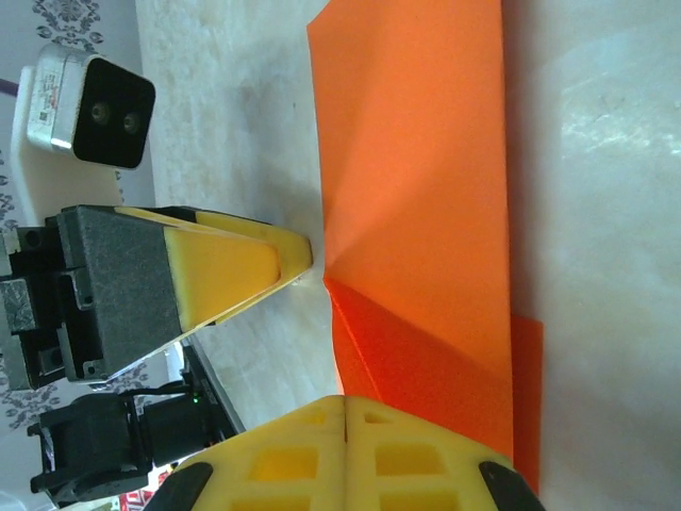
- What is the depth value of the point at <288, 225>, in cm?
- Around 21.4 centimetres.
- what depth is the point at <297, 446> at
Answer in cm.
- Depth: 7.1 centimetres.
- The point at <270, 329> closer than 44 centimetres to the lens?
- yes
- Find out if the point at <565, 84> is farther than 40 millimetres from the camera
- yes
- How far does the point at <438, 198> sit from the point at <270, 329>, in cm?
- Somewhere around 17.2 centimetres.
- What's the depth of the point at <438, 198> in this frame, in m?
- That's 0.114 metres.
